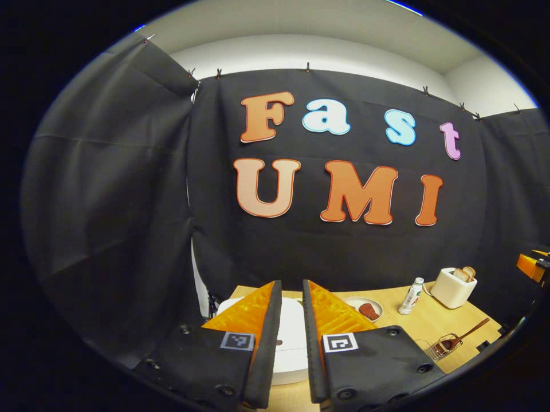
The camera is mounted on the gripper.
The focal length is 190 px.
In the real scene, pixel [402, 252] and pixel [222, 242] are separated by 1000 mm, point to point.
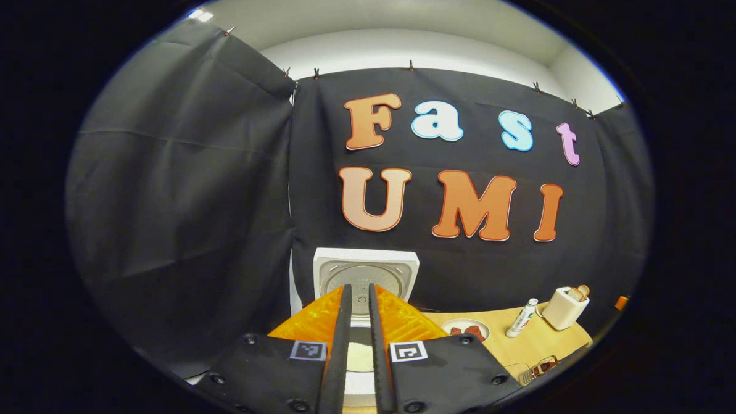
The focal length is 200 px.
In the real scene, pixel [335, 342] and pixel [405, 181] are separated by 831 mm, point to point.
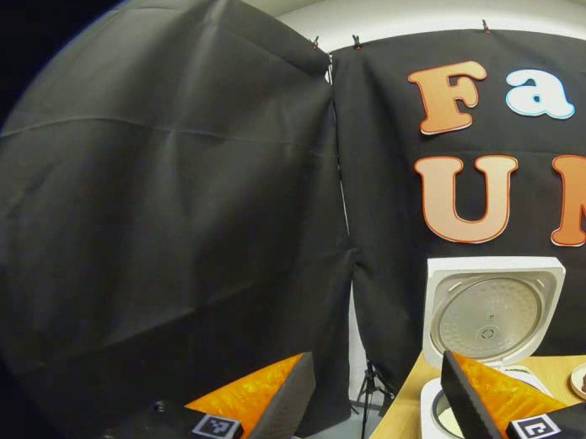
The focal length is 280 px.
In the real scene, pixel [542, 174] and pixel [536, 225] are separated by 187 mm, point to point.
